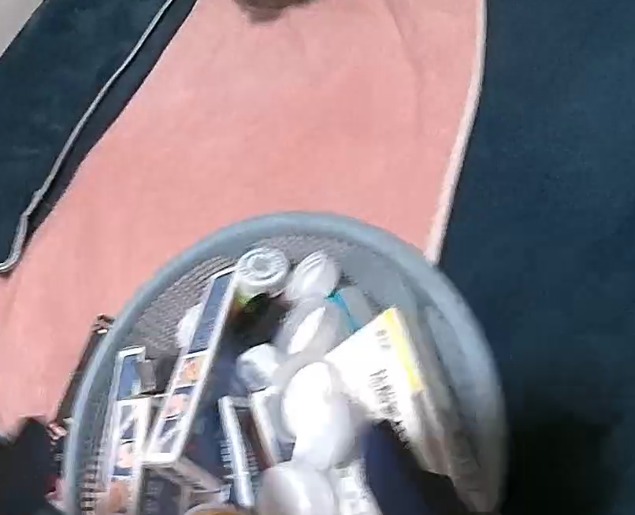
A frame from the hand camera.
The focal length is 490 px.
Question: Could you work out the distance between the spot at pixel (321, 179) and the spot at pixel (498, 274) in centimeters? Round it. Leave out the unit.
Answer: 16

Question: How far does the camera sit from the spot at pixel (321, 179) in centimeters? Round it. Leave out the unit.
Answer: 37

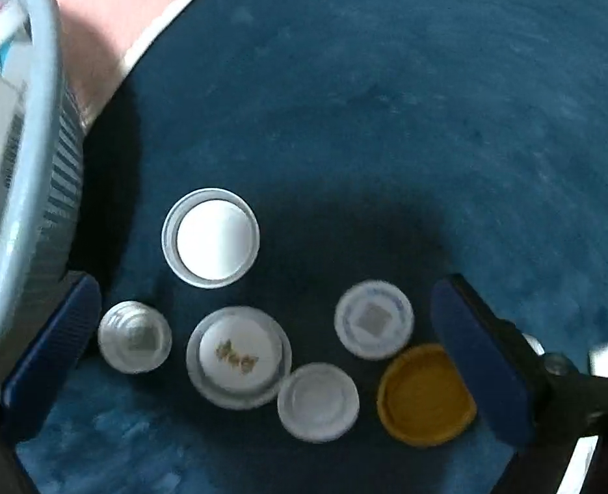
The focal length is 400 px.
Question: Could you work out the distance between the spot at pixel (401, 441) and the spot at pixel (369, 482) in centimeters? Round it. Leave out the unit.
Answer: 2

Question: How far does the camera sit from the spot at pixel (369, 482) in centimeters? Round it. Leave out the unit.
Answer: 14

